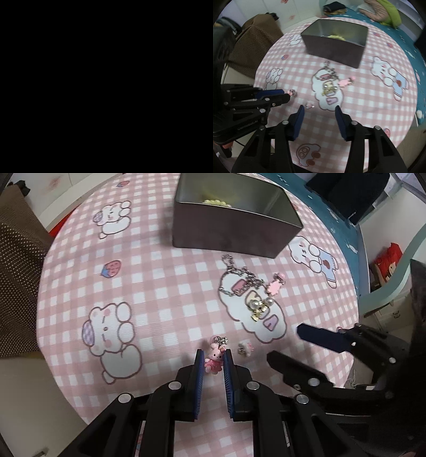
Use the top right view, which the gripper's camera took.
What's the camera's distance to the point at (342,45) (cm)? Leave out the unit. 13.5
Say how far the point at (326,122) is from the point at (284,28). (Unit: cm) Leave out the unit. 145.8
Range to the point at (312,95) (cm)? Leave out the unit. 17.0
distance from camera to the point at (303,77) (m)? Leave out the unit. 0.191
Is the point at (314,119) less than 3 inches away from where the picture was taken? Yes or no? No
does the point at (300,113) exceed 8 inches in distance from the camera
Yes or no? No
